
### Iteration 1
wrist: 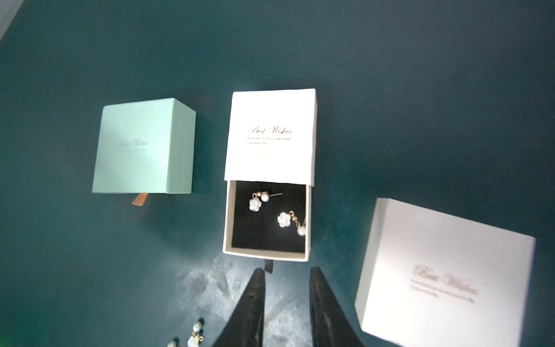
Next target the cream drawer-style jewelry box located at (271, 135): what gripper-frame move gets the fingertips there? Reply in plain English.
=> Head 0.009 metres left, 0.035 metres up and 0.112 metres forward.

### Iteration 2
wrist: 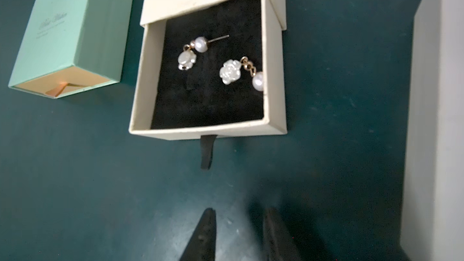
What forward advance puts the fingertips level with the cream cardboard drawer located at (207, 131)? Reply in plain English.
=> I'd say 0.023 metres.
